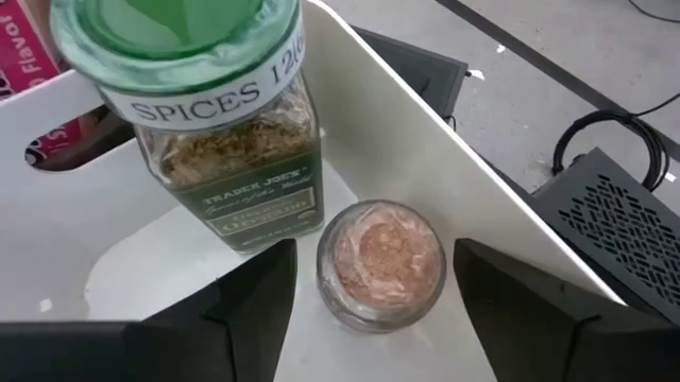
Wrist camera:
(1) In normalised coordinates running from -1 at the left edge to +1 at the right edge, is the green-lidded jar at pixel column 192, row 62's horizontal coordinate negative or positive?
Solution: negative
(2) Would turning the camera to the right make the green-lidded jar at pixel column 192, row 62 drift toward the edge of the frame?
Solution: yes
